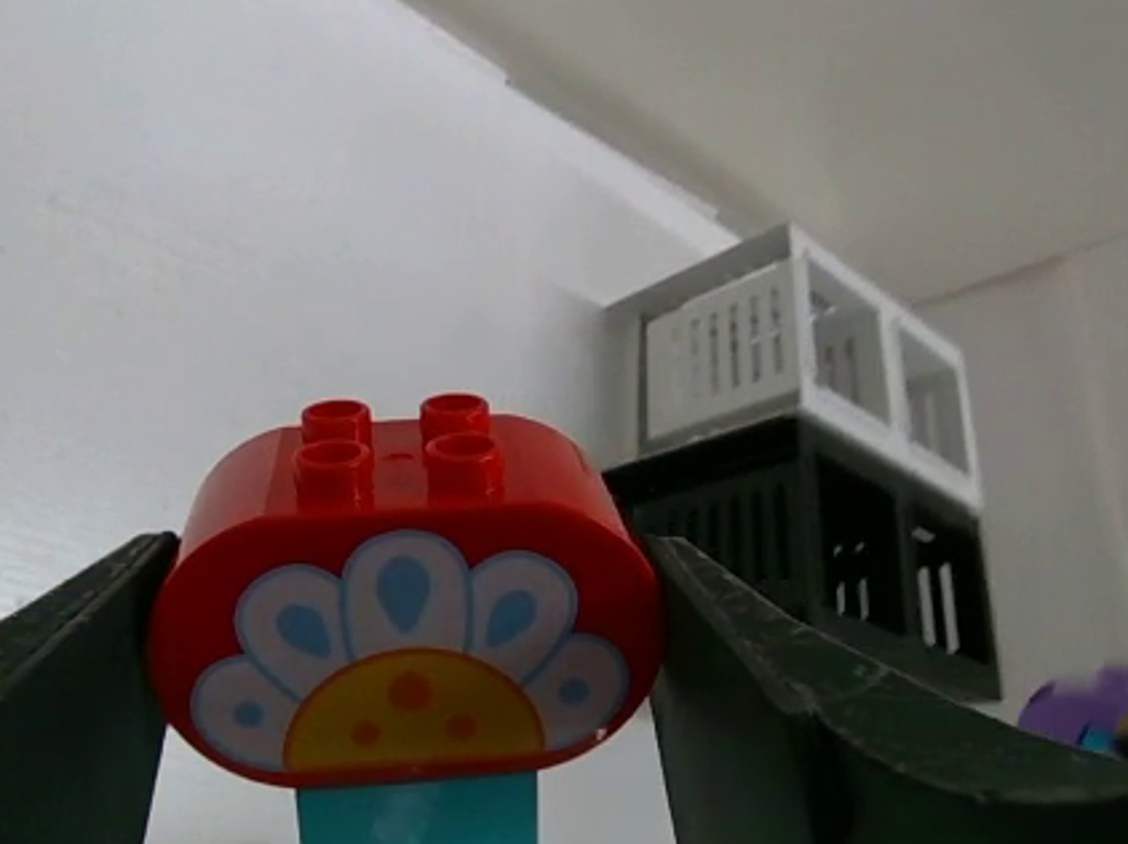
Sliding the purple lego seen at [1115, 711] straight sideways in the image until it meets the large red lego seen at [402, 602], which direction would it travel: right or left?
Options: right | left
left

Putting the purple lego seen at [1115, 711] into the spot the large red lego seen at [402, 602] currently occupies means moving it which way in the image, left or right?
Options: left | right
left

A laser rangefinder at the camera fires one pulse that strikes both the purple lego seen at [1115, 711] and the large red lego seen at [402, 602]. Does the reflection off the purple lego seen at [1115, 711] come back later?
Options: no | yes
yes

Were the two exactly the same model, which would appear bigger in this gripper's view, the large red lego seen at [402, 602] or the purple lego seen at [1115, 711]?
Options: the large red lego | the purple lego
the large red lego

